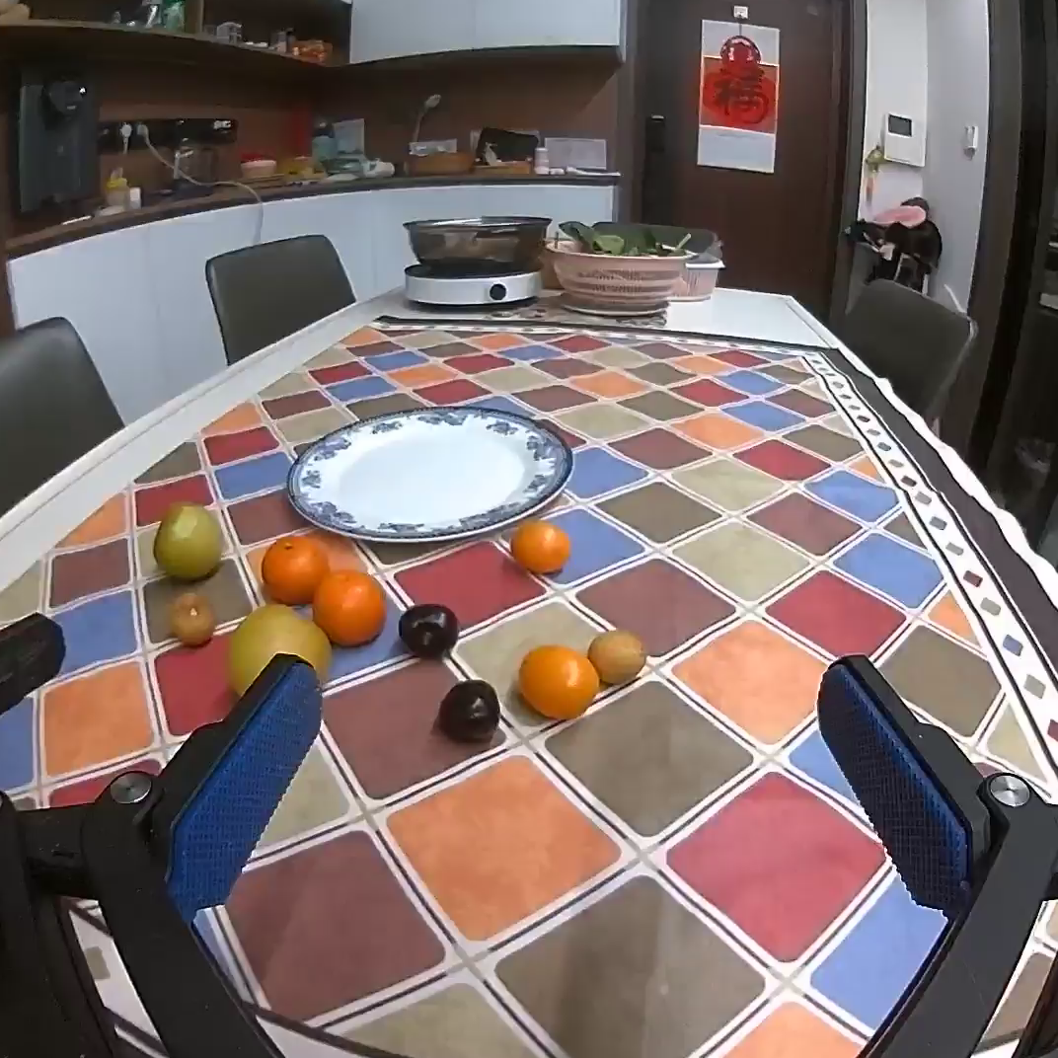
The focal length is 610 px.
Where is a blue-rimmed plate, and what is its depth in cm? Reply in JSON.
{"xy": [420, 473], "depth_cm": 45.6}
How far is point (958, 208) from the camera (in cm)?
165.8
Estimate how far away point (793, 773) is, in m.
0.227
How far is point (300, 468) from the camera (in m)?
0.437
